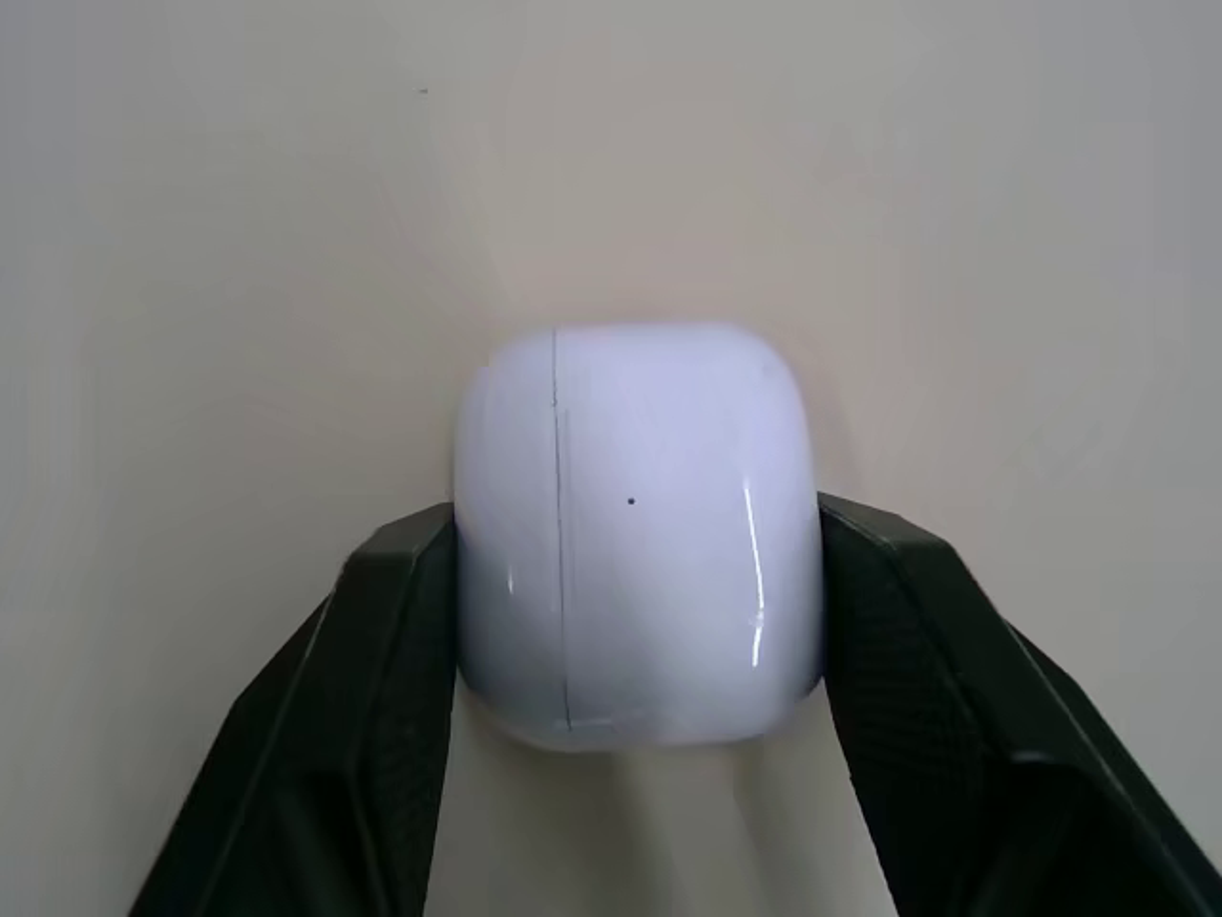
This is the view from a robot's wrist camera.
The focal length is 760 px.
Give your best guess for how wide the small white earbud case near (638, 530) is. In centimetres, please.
About 4.1 cm, judging by the image.

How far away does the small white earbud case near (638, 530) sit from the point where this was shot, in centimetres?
Close to 8.1 cm.

